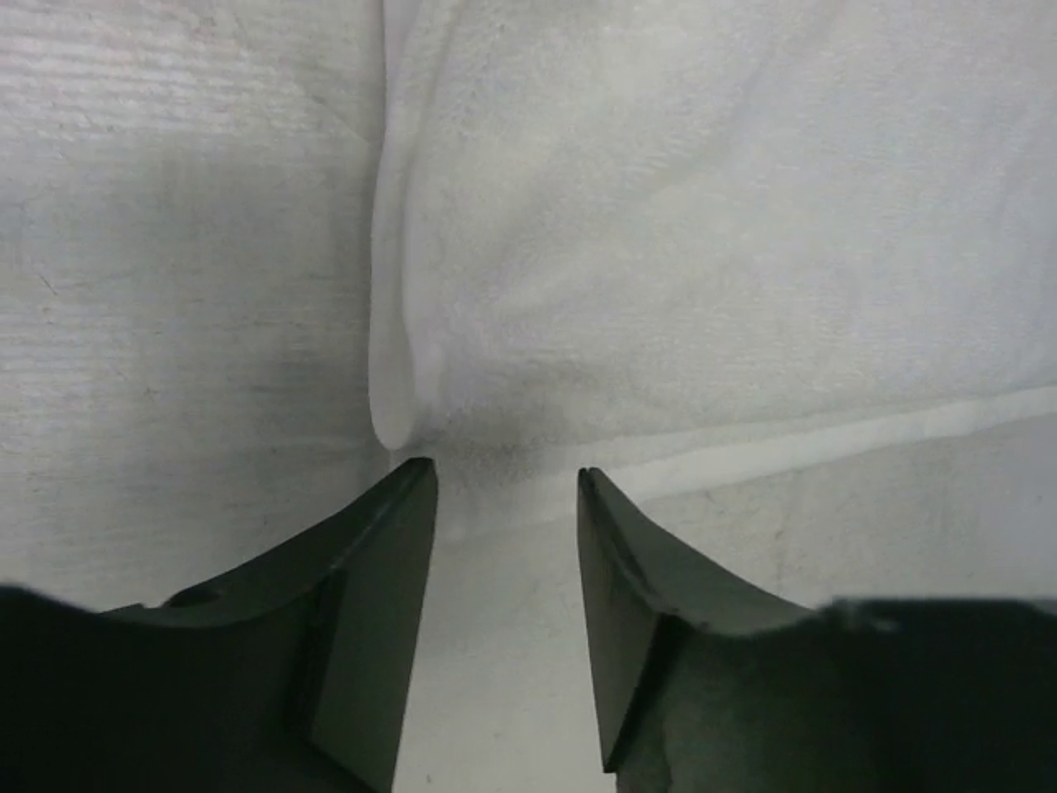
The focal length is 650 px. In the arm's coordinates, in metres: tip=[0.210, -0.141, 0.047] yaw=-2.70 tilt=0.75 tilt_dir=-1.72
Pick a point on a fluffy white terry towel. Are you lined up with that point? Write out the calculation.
Fluffy white terry towel: at (699, 243)
Where the gripper would land if lowered vertically: (457, 440)
Error right in the image ~ 0.064 m
Error up in the image ~ 0.052 m
Image right, in the arm's axes = (cos(yaw), sin(yaw)) = (cos(-2.70), sin(-2.70)) = (-0.904, -0.427)
Image up, in the arm's axes = (-sin(yaw), cos(yaw)) = (0.427, -0.904)
Move = error right * image right + error up * image up = 0.064 * (-0.904, -0.427) + 0.052 * (0.427, -0.904) = (-0.036, -0.074) m
New position = tip + move = (0.210, -0.141) + (-0.036, -0.074) = (0.174, -0.215) m
Length of the move = sqrt((-0.036)**2 + (-0.074)**2) = 0.082 m
Lined up (within 0.02 m)? 0.082 >= 0.02, so no
